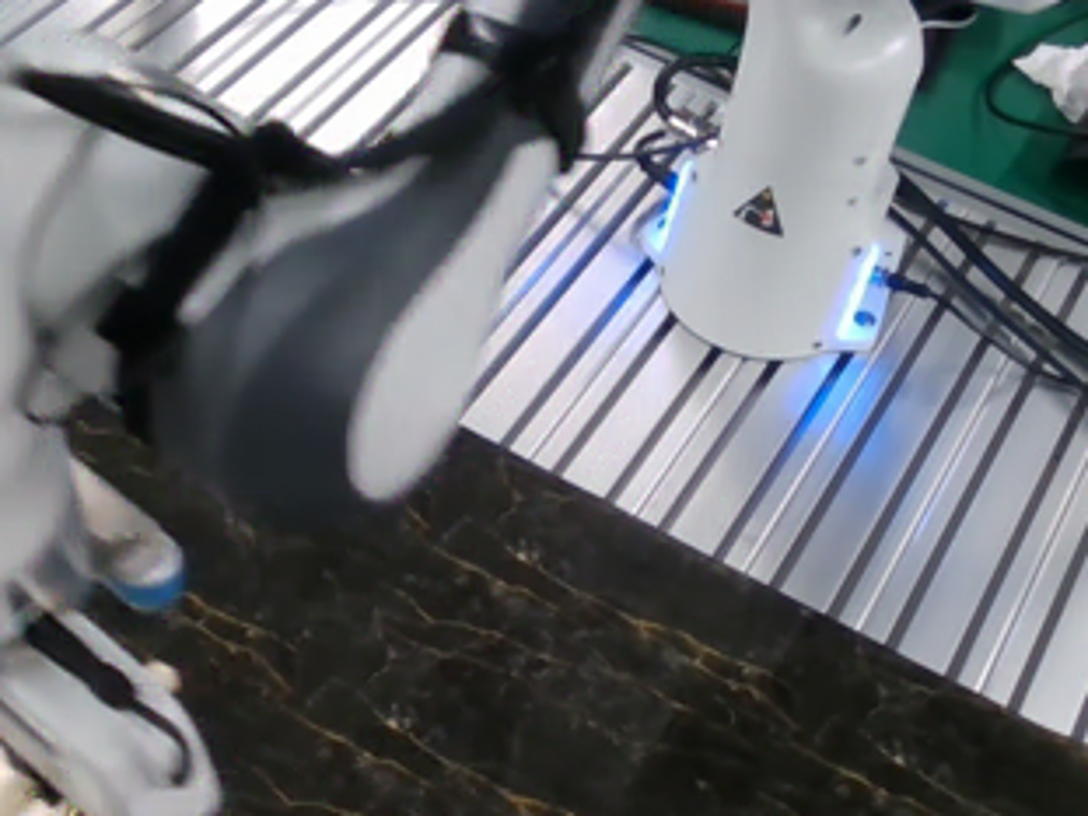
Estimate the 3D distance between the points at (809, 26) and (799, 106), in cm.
5.1
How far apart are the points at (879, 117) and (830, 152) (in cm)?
3.6
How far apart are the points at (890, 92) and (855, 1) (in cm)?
5.8
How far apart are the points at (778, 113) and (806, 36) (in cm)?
5.5
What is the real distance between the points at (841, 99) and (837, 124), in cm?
1.8
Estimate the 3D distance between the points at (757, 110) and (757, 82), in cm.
1.8
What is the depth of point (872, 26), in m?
0.956
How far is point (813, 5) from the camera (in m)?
0.942
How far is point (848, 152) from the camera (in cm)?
100.0
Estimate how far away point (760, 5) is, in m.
0.960
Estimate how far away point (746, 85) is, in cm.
100.6
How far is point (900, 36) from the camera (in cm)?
96.4
